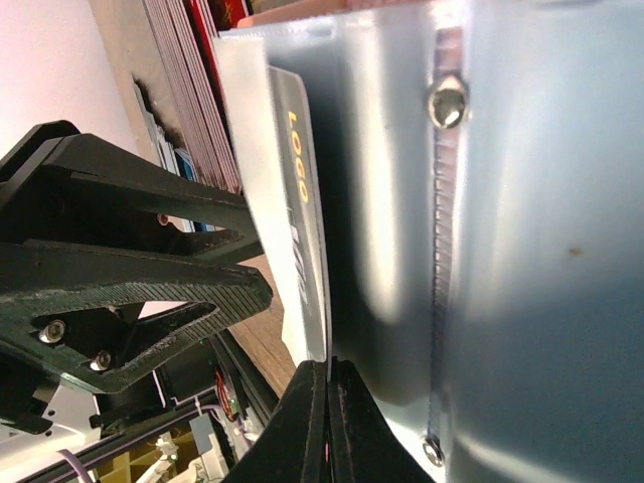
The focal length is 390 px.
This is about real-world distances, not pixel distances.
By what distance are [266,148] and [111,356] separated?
0.10m

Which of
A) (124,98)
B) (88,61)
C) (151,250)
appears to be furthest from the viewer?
(88,61)

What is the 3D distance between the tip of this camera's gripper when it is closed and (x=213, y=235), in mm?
74

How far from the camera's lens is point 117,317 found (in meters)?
0.14

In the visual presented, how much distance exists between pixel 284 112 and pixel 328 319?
0.04 metres

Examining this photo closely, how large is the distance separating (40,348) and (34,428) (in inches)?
1.55

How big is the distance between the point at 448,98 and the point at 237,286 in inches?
3.06

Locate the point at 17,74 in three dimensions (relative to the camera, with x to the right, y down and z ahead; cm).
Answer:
(-46.6, -25.7, 59.9)

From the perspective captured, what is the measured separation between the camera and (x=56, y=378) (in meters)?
0.14

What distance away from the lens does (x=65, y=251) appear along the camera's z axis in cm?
10.6

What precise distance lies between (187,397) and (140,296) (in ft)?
1.38

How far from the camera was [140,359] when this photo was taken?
13.1 centimetres

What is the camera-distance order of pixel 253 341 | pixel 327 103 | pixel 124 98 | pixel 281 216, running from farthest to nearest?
1. pixel 124 98
2. pixel 253 341
3. pixel 281 216
4. pixel 327 103

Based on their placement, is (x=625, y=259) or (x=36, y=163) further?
(x=36, y=163)

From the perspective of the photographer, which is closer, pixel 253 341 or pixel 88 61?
pixel 253 341

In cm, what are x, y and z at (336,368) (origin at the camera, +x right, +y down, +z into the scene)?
(0.4, 2.8, 8.6)

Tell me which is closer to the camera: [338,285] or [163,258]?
[338,285]

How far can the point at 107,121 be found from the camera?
0.66 metres

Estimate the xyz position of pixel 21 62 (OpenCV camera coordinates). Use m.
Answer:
(-0.460, -0.275, 0.599)

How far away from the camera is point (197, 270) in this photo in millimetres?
108

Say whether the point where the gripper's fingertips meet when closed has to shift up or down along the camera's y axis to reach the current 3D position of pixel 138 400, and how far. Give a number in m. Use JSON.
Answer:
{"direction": "down", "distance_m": 0.140}

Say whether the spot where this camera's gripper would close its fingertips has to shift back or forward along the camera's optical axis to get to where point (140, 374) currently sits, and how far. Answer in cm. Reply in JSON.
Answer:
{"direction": "forward", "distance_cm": 4.2}

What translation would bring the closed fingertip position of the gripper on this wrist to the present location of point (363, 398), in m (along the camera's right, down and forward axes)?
(0.006, -0.006, -0.024)

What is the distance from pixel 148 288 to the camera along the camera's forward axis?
106 millimetres

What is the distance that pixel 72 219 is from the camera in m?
0.14

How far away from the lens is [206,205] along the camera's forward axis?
125mm

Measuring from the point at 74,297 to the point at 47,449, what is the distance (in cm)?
39.5
